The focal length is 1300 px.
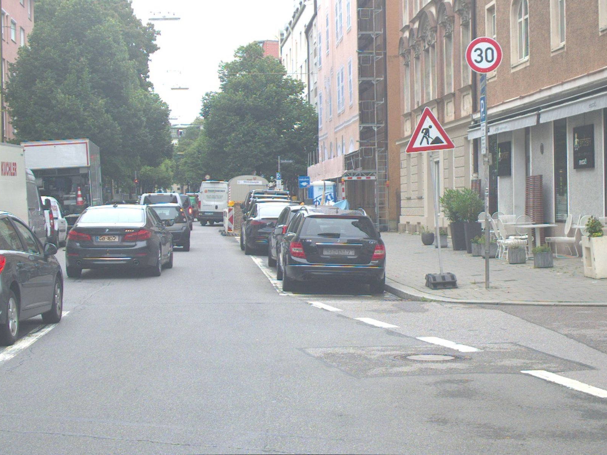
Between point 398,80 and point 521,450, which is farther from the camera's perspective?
point 398,80

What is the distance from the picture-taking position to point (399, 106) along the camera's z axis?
57348 millimetres

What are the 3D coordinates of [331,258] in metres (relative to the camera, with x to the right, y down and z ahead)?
(0.46, 0.51, 21.60)

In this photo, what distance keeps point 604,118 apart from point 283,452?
20725mm

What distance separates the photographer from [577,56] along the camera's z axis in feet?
96.0

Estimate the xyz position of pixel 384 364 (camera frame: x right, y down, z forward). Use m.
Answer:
(0.76, 1.28, 12.21)

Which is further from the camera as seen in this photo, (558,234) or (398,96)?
(398,96)

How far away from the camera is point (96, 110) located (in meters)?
65.0

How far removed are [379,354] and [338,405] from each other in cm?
299

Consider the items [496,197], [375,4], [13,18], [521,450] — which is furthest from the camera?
[13,18]

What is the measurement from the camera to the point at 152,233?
2523cm

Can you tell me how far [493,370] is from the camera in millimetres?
11638

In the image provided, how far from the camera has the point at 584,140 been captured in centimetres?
2887

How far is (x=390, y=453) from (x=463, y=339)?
641 cm

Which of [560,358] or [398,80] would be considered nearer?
[560,358]

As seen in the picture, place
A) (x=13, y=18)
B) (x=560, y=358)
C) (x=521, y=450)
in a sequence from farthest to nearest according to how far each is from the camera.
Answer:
(x=13, y=18) → (x=560, y=358) → (x=521, y=450)

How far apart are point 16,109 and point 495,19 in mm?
38178

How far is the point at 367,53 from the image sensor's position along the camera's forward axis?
57.8 meters

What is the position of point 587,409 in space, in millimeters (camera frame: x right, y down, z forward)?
(2086, 1327, 9575)

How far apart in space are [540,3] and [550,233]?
23.4ft

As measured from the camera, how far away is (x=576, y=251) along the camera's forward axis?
29720mm

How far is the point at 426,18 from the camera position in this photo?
49177 millimetres

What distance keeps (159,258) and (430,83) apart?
26719mm
